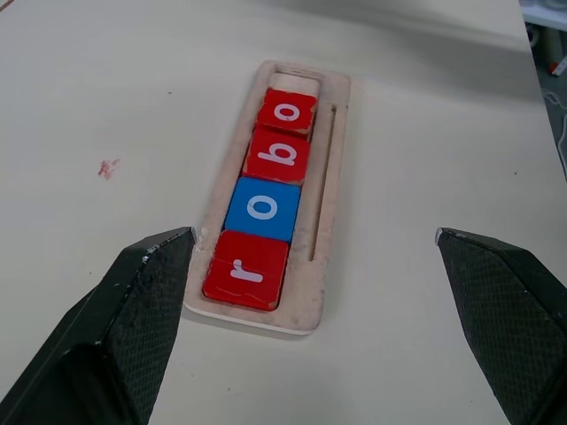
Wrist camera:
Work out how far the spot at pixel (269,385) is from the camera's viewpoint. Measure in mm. about 133 mm
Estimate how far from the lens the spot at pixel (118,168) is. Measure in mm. about 173 mm
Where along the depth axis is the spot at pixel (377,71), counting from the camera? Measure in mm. about 237 mm
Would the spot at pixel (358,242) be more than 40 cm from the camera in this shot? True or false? false
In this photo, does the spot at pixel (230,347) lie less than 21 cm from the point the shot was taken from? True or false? true
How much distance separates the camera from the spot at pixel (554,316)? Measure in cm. about 6.1 cm
